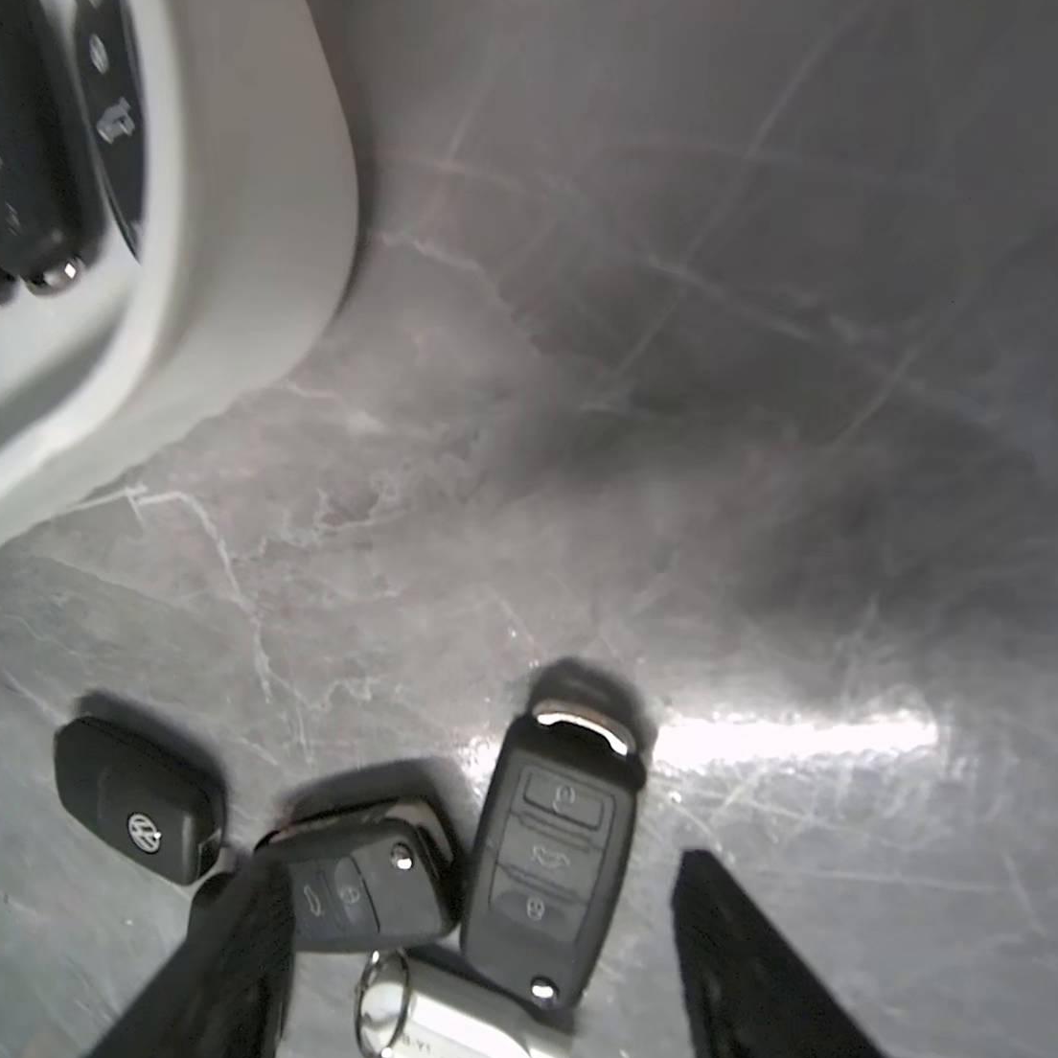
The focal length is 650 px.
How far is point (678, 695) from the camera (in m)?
0.14
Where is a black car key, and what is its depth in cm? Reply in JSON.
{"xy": [552, 848], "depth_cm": 14.2}
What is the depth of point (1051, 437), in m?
0.11
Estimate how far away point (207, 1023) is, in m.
0.08
